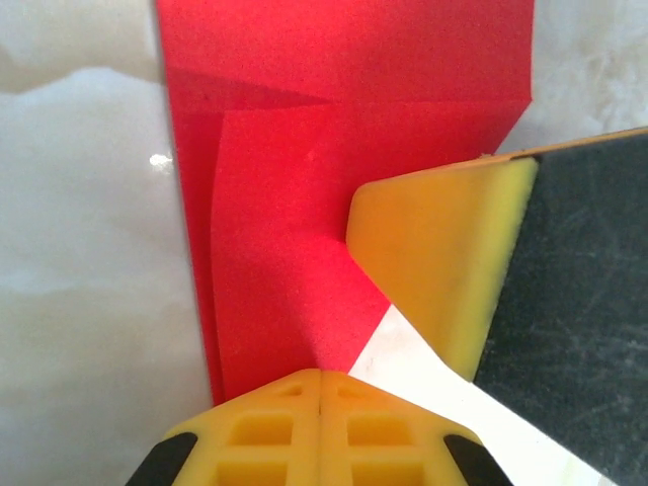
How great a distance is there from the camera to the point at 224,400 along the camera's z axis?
0.082 metres

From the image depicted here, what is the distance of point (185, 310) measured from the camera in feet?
0.245

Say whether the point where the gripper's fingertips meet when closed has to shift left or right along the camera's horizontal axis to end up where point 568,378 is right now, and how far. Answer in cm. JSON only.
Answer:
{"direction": "right", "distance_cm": 3.2}

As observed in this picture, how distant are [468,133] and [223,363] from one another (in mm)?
84

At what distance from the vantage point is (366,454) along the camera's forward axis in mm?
59

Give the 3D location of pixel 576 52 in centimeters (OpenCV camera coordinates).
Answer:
(8.2, -6.1, 12.5)

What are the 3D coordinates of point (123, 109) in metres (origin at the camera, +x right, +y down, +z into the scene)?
(-0.031, -0.022, 0.063)

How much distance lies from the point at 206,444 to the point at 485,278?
0.159ft

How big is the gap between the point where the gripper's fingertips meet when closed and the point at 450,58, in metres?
0.086

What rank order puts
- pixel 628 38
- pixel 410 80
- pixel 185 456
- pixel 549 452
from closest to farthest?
pixel 185 456 < pixel 410 80 < pixel 628 38 < pixel 549 452

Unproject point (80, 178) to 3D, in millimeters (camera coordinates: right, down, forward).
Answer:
(-37, -11, 62)

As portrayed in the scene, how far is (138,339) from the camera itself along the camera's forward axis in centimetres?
7.1

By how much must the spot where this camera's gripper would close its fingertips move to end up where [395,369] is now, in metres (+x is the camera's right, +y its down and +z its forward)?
(0.020, -0.001, 0.015)

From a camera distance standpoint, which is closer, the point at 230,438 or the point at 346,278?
the point at 230,438

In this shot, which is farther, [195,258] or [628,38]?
[628,38]

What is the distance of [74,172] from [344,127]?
5.2 centimetres

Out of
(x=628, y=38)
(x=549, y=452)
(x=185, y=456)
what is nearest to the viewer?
(x=185, y=456)

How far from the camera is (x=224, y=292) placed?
0.077m

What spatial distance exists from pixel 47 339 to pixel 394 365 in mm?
80

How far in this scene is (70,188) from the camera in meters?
0.061

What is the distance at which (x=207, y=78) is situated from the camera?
2.68 inches

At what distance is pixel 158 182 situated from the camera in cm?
6.8

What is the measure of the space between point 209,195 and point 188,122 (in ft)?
0.043

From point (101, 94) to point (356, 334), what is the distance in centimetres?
7.2

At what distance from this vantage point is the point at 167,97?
0.216ft

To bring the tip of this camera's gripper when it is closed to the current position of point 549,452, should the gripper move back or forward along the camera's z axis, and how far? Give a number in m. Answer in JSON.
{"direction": "forward", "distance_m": 0.078}

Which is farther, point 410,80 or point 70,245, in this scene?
point 410,80
